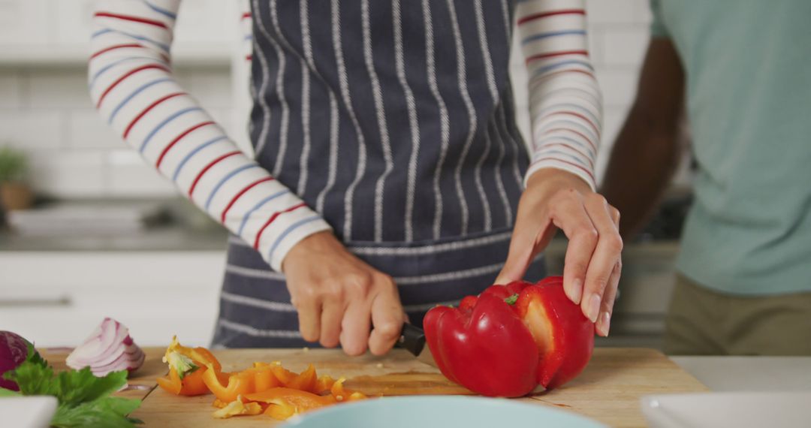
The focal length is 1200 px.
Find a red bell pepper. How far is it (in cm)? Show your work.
Position in the image: (511, 338)
Opposite edges: (428, 345), (592, 333)
Size in the image = sqrt((592 - 428)**2 + (345 - 333)**2) = 164 px
Physical size ~ 12.2 cm
Distance = focal length * physical size / size in the image = 1200 * 12.2 / 164 = 89.3 cm
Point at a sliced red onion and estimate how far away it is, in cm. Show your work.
Position in the image: (107, 350)
Opposite edges: (64, 360), (137, 345)
Size in the image = sqrt((137 - 64)**2 + (360 - 345)**2) = 75 px
Physical size ~ 5.6 cm
Distance = focal length * physical size / size in the image = 1200 * 5.6 / 75 = 89.6 cm
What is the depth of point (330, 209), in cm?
104.5
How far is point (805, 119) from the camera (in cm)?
122.9
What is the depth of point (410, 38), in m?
1.053
